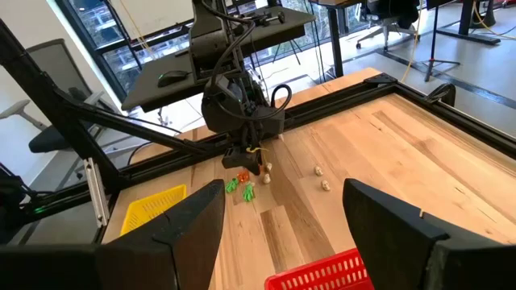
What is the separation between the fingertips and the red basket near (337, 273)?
24.7 centimeters
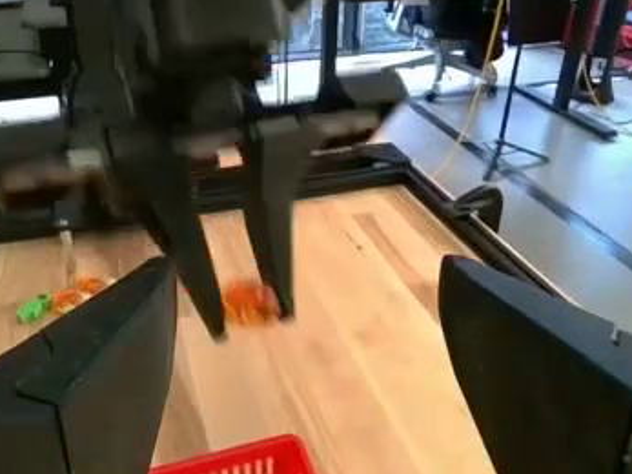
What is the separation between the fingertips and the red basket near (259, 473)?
29.7 centimeters
